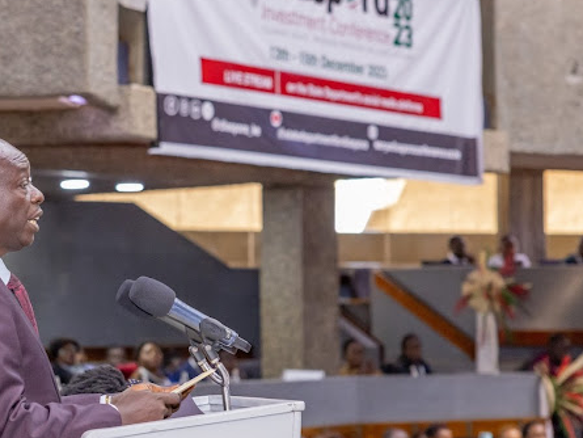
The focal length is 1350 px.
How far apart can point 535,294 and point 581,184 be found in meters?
5.91

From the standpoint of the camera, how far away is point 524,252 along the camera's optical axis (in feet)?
54.4

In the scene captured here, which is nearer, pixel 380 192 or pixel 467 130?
pixel 467 130

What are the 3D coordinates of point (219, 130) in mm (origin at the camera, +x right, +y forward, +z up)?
(-438, 8217, 538)

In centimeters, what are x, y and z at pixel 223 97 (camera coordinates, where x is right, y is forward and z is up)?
(-42, 827, 74)

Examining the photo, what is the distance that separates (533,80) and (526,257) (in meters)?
3.65

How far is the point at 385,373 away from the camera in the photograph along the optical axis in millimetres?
11341

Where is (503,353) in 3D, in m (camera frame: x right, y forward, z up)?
(2.16, 13.90, -1.37)

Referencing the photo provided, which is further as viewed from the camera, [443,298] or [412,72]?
[443,298]

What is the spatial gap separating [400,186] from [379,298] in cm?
516

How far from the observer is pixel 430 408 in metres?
10.6

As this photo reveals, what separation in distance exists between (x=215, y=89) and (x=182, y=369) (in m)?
3.02

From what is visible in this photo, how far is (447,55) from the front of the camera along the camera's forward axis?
10.1 metres

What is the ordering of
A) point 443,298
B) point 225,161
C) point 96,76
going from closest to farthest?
point 96,76 < point 225,161 < point 443,298

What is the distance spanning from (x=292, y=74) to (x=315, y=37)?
16.2 inches

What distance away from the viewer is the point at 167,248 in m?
14.7

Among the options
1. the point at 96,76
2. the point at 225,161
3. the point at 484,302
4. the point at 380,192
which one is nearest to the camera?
the point at 96,76

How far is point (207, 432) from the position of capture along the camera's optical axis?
2188 mm

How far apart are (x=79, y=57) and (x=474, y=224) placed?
12454 mm

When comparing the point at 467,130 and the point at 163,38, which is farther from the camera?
the point at 467,130

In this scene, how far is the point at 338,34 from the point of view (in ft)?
30.5

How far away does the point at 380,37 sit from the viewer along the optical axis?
31.5 ft

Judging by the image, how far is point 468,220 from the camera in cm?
1911
